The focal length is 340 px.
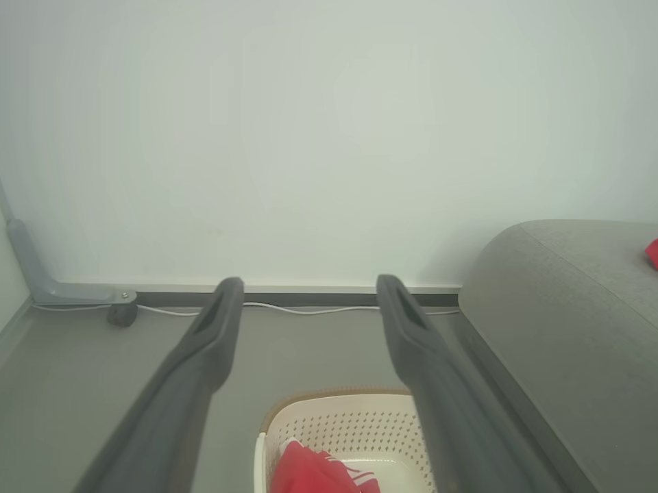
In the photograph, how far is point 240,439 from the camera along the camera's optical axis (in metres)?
0.56

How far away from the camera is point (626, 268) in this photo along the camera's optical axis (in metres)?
0.52

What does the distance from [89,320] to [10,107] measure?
457mm

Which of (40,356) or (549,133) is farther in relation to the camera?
(549,133)

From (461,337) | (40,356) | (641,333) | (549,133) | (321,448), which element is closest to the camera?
(641,333)

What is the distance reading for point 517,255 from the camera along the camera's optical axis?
2.124 ft

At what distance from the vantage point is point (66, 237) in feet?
2.23

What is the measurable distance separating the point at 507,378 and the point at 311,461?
429mm

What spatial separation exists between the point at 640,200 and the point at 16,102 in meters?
1.41

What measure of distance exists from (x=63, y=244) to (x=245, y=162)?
1.432 feet

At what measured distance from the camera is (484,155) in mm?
753

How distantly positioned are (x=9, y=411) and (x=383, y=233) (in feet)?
2.68

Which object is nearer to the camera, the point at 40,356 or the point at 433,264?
the point at 40,356

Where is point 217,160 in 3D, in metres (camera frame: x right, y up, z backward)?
(-0.218, 0.170, -0.658)

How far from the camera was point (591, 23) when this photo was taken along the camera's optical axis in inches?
24.94

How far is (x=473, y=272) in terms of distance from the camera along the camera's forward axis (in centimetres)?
76.0

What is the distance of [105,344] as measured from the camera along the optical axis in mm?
686

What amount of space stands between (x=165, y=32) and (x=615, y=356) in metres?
0.83

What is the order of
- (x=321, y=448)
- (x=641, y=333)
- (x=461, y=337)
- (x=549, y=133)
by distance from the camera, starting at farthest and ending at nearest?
(x=461, y=337)
(x=549, y=133)
(x=321, y=448)
(x=641, y=333)

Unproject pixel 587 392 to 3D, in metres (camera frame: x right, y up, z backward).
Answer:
(0.377, -0.213, -0.476)

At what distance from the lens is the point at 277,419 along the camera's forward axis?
0.45 m

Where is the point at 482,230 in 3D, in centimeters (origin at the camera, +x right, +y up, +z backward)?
(39.4, 4.1, -86.7)

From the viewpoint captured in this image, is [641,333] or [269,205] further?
[269,205]
